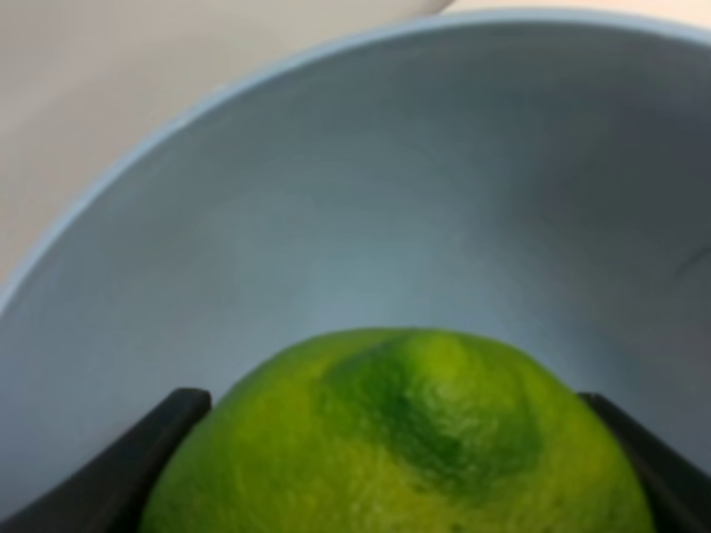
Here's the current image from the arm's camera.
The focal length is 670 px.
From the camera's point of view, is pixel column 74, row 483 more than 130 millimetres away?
no
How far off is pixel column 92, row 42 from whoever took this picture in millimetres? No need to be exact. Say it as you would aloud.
two hundred ten millimetres
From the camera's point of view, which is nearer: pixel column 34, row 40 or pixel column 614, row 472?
pixel column 614, row 472
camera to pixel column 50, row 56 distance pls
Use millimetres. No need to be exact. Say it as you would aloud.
two hundred four millimetres
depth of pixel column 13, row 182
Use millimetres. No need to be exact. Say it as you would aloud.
two hundred twenty-seven millimetres
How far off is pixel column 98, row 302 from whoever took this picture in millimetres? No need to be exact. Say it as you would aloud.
one hundred sixty-three millimetres
